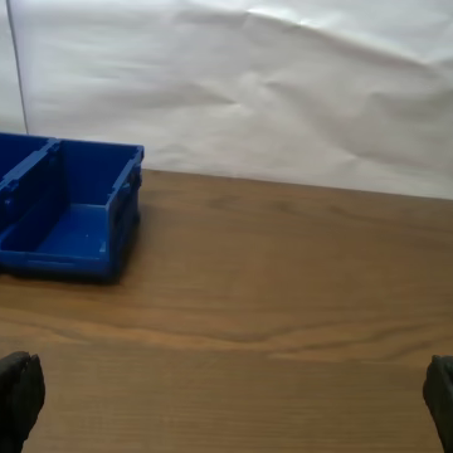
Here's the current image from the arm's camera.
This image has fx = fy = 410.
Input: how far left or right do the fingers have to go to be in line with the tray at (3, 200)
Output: 20.2 cm left
